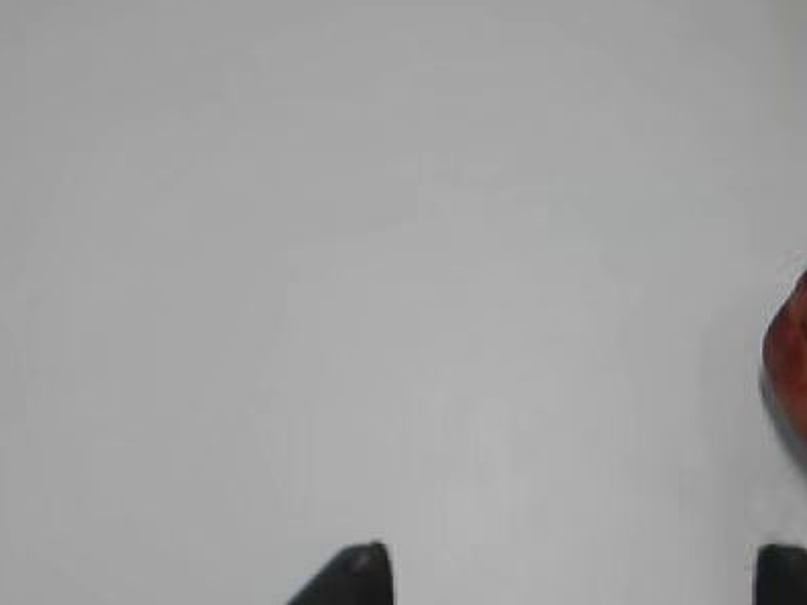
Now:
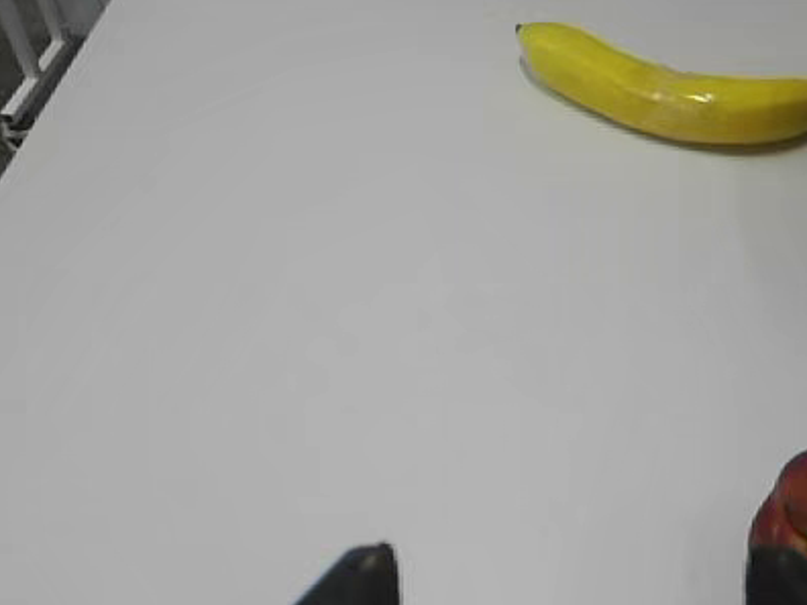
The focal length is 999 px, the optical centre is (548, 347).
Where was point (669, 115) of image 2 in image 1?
out of view
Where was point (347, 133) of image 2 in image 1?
out of view
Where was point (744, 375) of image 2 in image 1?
[765, 153]
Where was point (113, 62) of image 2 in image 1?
out of view
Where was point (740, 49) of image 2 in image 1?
out of view
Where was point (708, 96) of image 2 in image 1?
out of view
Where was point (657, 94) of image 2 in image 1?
out of view
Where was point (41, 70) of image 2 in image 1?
out of view
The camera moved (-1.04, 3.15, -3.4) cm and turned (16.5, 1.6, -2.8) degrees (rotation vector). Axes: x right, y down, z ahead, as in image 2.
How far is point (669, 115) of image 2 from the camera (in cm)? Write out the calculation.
Match in image 1: out of view, so can't triangulate
Depth ≈ 54.1 cm
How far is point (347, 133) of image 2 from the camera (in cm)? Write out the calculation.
Match in image 1: out of view, so can't triangulate
Depth ≈ 54.7 cm
